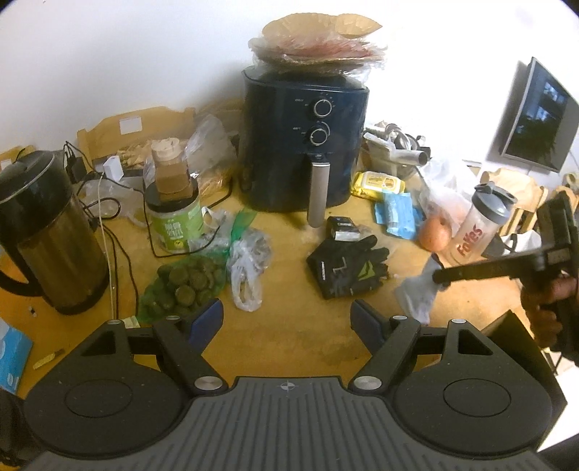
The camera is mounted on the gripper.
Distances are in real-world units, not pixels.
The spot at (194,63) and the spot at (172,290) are 0.614 metres apart.
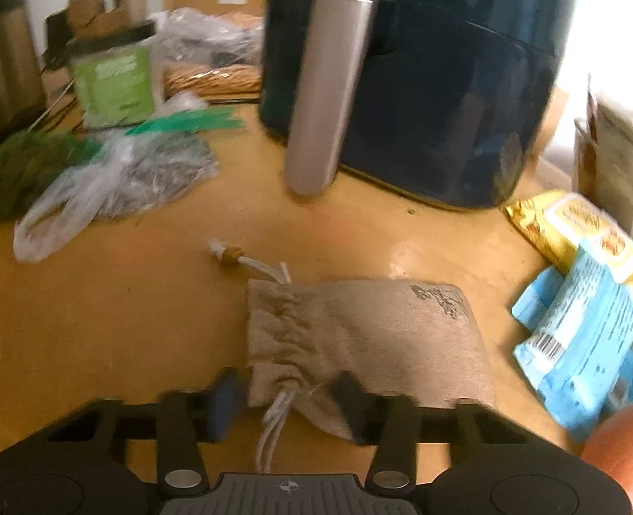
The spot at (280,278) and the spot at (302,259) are 0.024 metres apart.
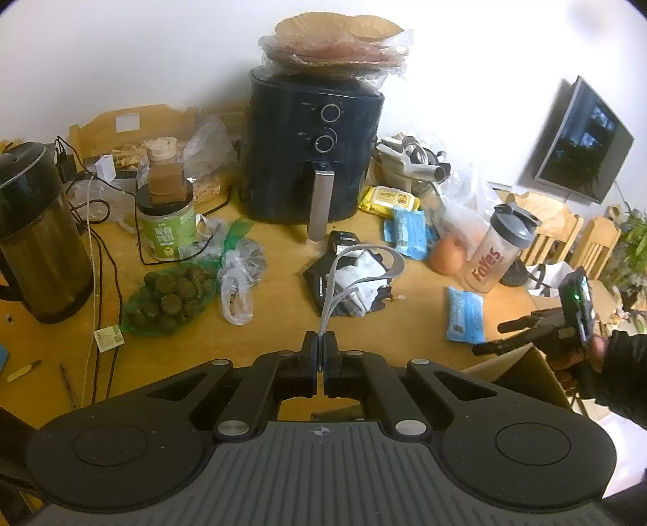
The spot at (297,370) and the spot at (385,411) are 0.042 metres apart.
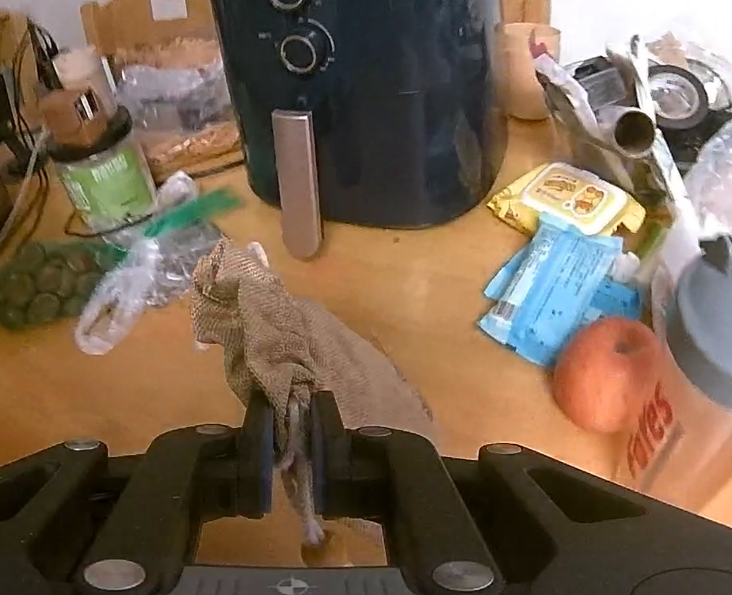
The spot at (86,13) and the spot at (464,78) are 0.762 metres apart.
